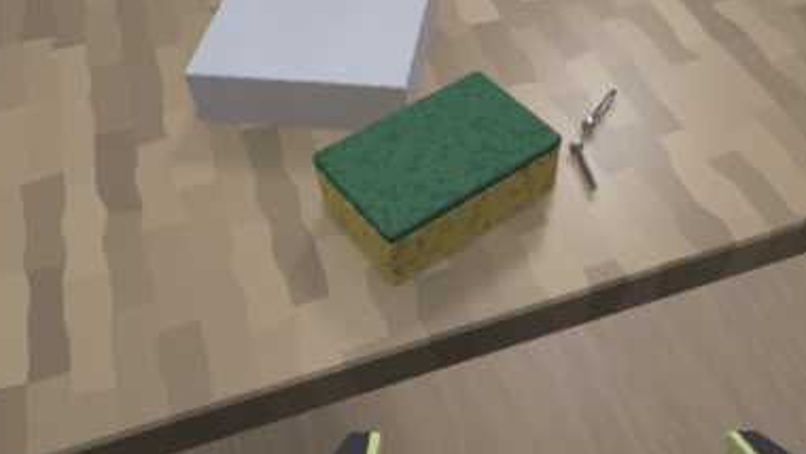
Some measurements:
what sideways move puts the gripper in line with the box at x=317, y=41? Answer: Looks like 8.3 centimeters to the left.
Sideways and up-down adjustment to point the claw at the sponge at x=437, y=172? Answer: About 1.9 centimeters to the left and 2.8 centimeters up.
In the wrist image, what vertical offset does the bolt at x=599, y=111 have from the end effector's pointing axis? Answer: Around 5.3 centimeters up, I think.
